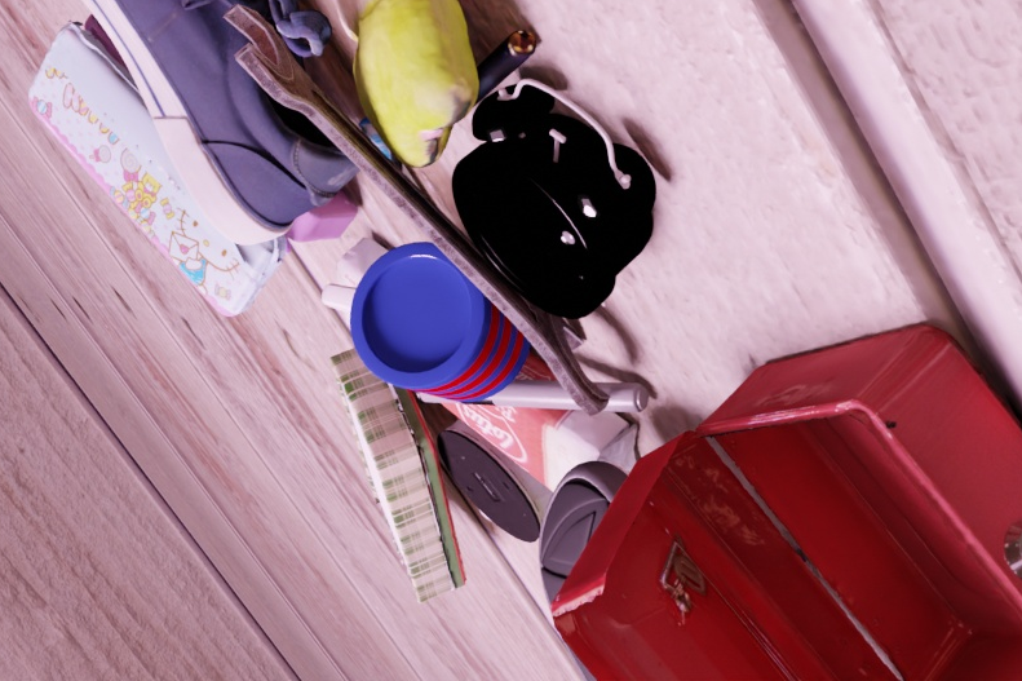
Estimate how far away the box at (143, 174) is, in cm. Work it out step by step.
Edges: (46, 50), (263, 287)
Actual size across the view: about 20.5 cm
Size in the image = sqrt((263 - 46)^2 + (287 - 50)^2) = 321 px
Focal length: about 1190 px
Depth = focal length * actual size / size in the image = 1190 * 20.5 / 321 = 76.0 cm
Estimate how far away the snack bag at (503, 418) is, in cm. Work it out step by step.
Edges: (340, 264), (634, 462)
Actual size across the view: about 21.6 cm
Size in the image = sqrt((634 - 340)^2 + (462 - 264)^2) = 354 px
Depth = focal length * actual size / size in the image = 1190 * 21.6 / 354 = 72.6 cm
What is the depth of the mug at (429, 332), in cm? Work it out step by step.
Edges: (374, 259), (500, 392)
Actual size across the view: about 9.9 cm
Size in the image = sqrt((500 - 374)^2 + (392 - 259)^2) = 183 px
Depth = focal length * actual size / size in the image = 1190 * 9.9 / 183 = 64.4 cm
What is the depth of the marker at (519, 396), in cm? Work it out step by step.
Edges: (417, 394), (648, 399)
Actual size across the view: about 12.7 cm
Size in the image = sqrt((648 - 417)^2 + (399 - 394)^2) = 231 px
Depth = focal length * actual size / size in the image = 1190 * 12.7 / 231 = 65.4 cm
